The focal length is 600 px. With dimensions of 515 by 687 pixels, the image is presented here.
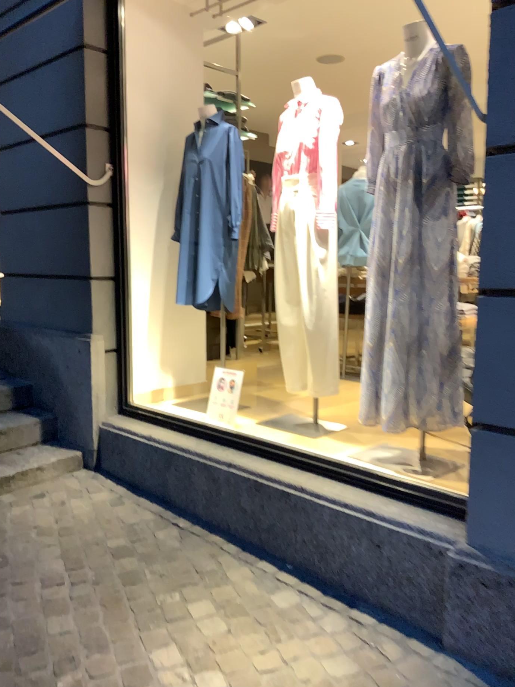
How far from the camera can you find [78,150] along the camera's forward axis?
341 cm

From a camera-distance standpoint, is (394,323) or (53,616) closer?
(53,616)

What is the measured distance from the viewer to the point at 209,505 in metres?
2.75

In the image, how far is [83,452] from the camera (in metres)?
3.45

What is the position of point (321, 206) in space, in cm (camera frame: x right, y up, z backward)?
(30, 65, -282)

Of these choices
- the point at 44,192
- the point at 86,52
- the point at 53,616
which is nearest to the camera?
the point at 53,616

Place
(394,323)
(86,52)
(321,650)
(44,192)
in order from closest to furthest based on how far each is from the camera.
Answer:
(321,650)
(394,323)
(86,52)
(44,192)

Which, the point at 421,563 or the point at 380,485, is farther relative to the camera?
the point at 380,485

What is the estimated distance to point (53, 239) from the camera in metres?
3.54

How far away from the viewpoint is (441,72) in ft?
7.38

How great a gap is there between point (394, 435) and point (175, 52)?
8.46ft

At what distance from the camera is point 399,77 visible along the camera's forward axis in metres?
2.36

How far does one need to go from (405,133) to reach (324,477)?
1406 mm

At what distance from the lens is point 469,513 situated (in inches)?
73.7

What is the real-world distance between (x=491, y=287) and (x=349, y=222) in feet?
9.21

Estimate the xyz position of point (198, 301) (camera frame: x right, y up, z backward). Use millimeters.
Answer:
(-336, 241, -3384)

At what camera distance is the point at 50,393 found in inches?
144

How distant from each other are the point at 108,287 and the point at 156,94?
3.85 ft

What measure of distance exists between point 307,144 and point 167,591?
2045mm

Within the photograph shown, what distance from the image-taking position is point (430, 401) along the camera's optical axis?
2415 mm

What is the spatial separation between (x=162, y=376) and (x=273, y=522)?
1549 mm

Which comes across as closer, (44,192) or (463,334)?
(463,334)

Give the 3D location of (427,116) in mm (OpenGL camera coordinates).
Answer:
(660, 880, -2298)
